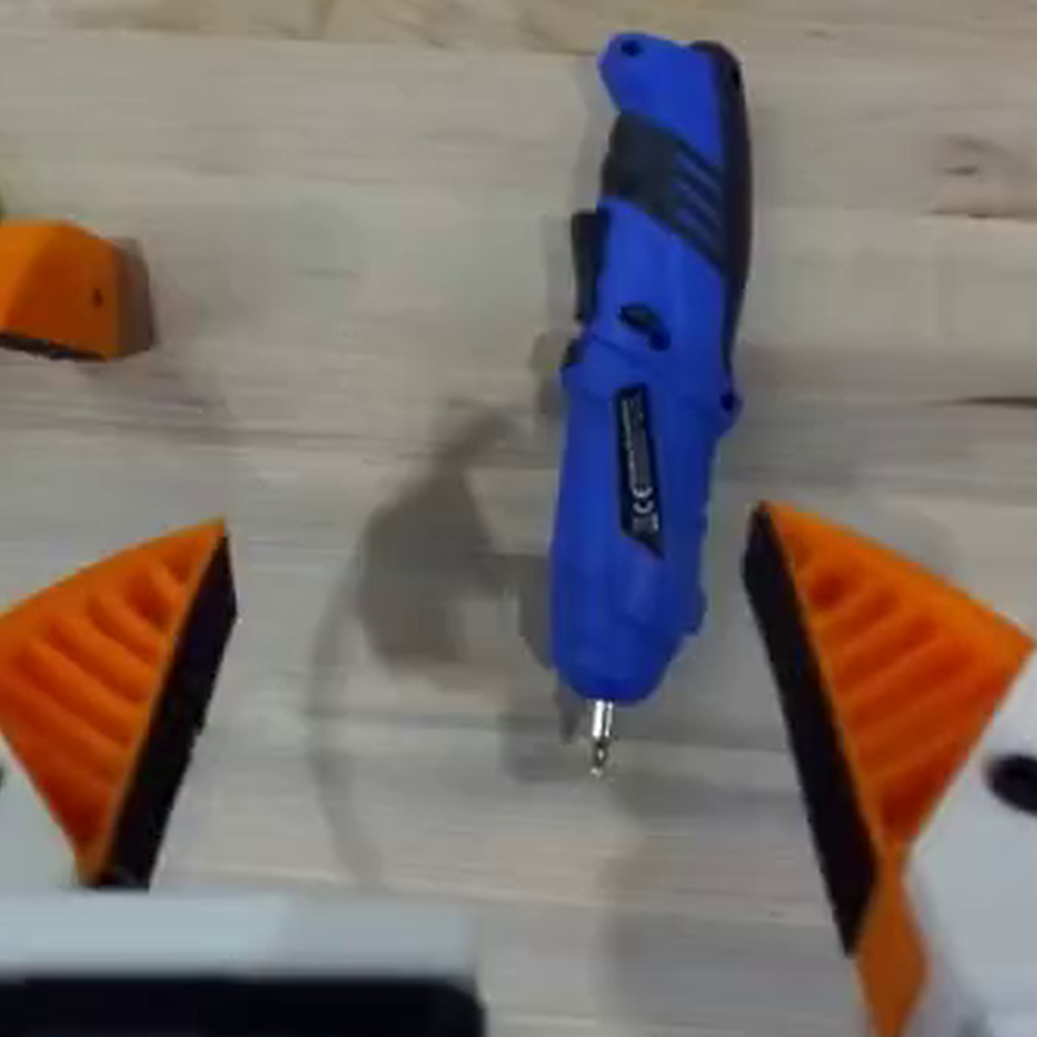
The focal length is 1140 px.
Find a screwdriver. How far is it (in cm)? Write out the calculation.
Location: (650, 380)
Edges: (624, 702), (676, 42)
Size in the image = √((676 - 624)² + (702 - 42)²) = 662 px
True size ≈ 20.0 cm
Distance = focal length · true size / size in the image = 1140 · 20.0 / 662 = 34.4 cm
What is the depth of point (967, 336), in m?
0.374
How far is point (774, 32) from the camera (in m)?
0.376
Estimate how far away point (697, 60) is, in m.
0.342
